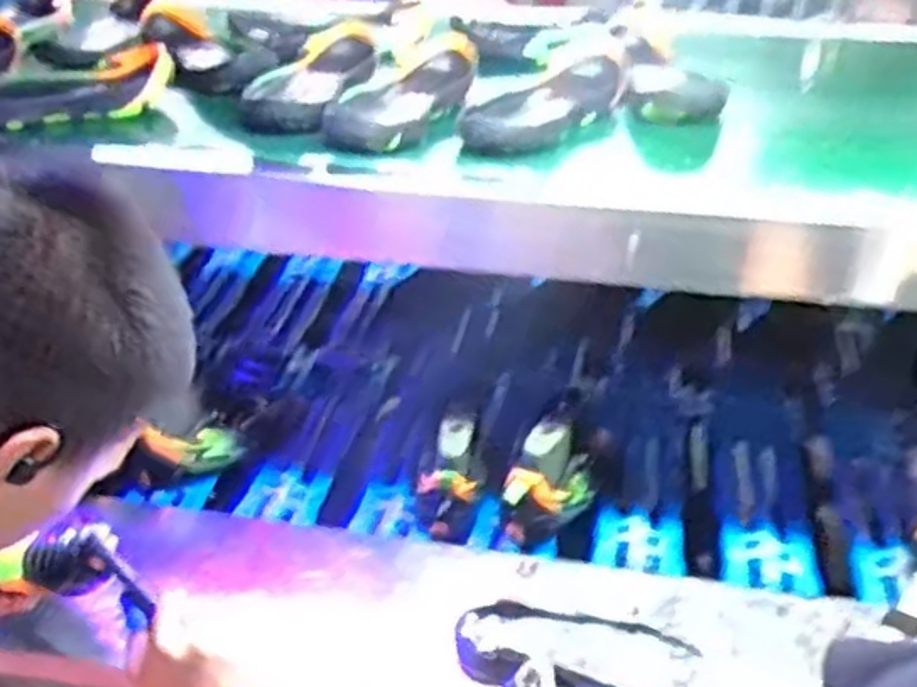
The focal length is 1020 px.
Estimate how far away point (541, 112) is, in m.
1.03
